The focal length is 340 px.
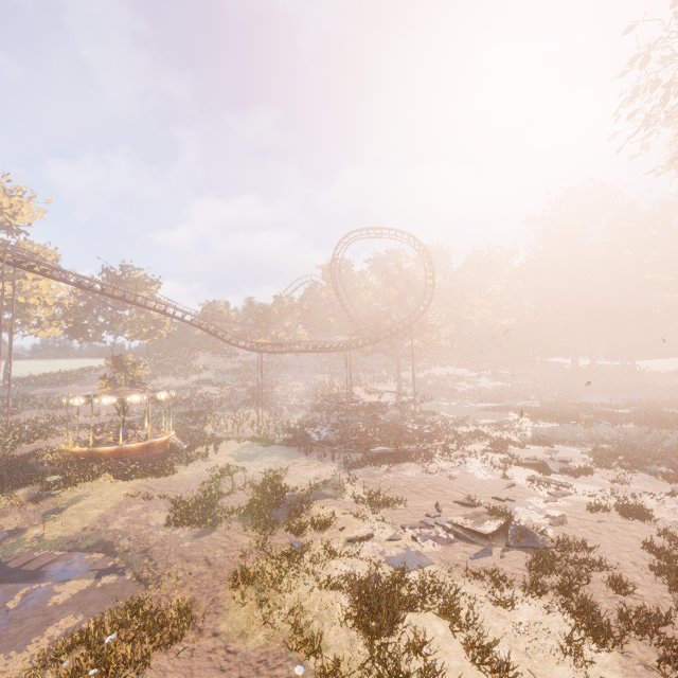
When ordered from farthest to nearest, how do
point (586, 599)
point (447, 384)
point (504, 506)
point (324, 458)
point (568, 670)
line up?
point (447, 384) → point (324, 458) → point (504, 506) → point (586, 599) → point (568, 670)

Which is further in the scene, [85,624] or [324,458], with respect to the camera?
[324,458]

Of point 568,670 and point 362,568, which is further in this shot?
point 362,568

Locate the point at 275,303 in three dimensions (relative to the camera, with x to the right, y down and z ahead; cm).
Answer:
(-1065, -600, 5728)

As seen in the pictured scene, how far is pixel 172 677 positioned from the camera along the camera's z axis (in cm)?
771

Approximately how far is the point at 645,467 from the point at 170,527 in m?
27.6

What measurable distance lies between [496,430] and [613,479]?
12338mm

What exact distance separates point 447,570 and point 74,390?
6183 centimetres

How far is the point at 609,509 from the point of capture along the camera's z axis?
16.1 metres

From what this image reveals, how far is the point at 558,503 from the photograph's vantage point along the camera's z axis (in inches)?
661

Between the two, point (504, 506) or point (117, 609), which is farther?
point (504, 506)

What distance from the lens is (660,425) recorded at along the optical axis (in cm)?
2881

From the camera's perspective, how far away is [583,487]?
739 inches

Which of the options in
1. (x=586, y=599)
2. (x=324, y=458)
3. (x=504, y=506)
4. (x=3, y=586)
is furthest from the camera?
(x=324, y=458)

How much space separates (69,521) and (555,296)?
79838 millimetres

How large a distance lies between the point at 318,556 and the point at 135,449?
20.8m

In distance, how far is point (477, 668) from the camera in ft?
25.9

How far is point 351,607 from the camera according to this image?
9.43m

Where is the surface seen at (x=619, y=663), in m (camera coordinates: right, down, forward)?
(6.58, 7.63, 7.96)

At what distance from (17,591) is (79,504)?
6810 millimetres

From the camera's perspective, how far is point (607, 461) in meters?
23.2

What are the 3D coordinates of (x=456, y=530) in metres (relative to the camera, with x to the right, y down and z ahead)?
(4.84, 7.91, 14.02)

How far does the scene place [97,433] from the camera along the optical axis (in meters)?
29.5
